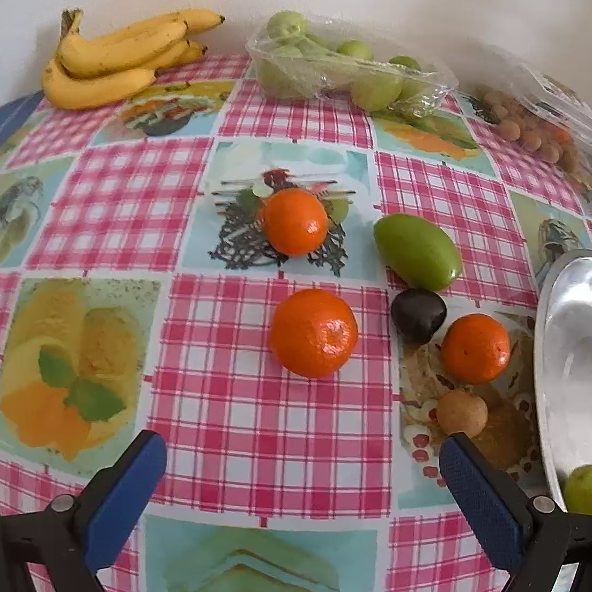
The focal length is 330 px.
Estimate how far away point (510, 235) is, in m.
0.215
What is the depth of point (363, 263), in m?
0.192
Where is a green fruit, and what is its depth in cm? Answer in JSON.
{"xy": [418, 251], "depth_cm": 16.4}
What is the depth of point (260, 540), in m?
0.135
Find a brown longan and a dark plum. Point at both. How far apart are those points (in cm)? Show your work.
Brown longan: pixel (462, 412), depth ≈ 14.3 cm
Dark plum: pixel (418, 316), depth ≈ 16.0 cm
Offset across the image ≈ 5.0 cm
Depth offset = 16.0 - 14.3 = 1.7 cm
Distance = √(offset across the image² + depth offset²) = √(5.0² + 1.7²) = 5.3 cm
